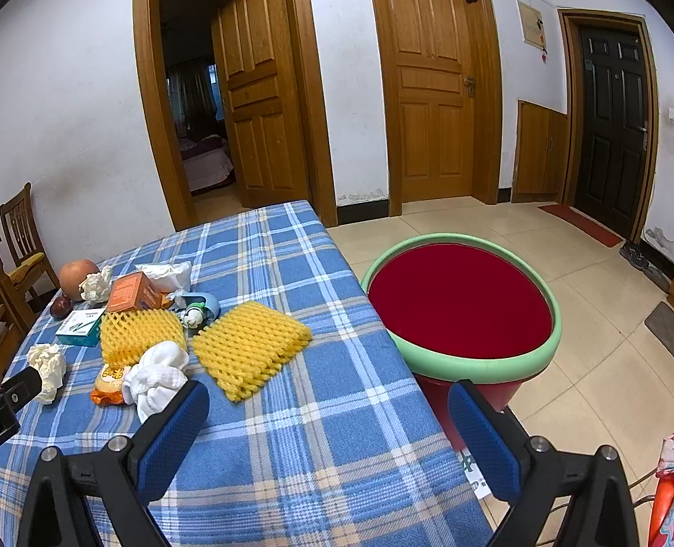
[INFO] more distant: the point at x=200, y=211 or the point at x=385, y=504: the point at x=200, y=211
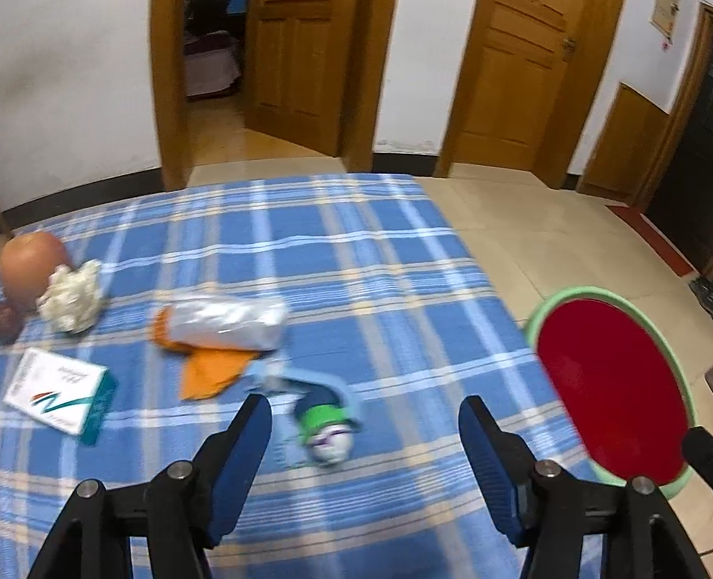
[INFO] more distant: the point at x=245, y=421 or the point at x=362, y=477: the point at x=362, y=477
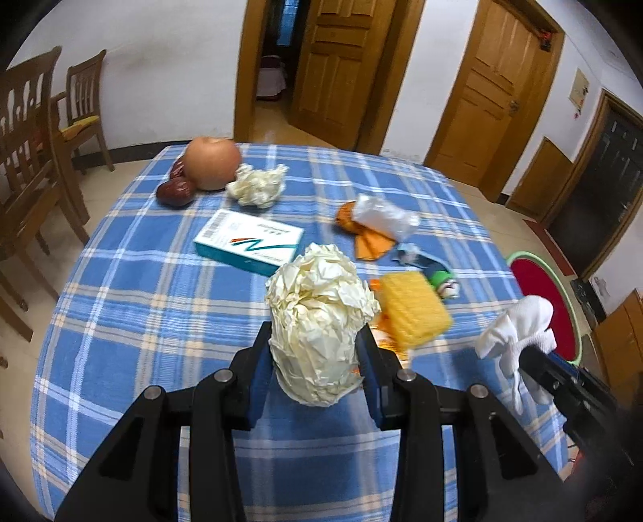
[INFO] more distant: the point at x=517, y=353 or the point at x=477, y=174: the point at x=477, y=174
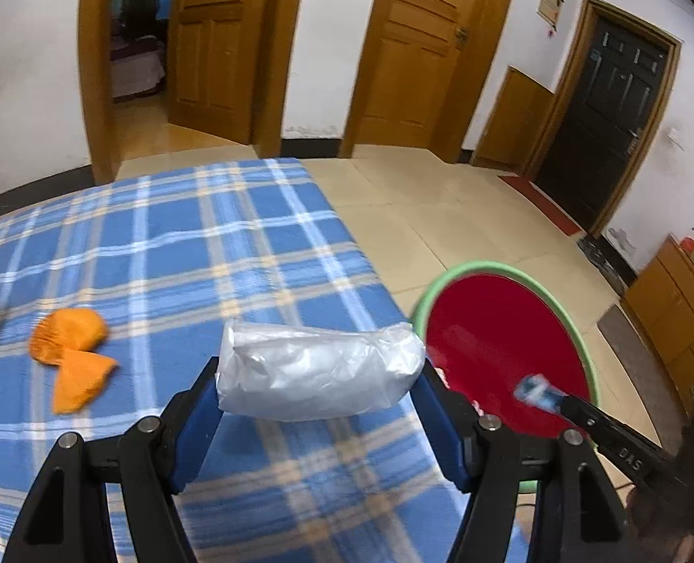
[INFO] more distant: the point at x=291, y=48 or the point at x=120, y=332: the point at x=291, y=48
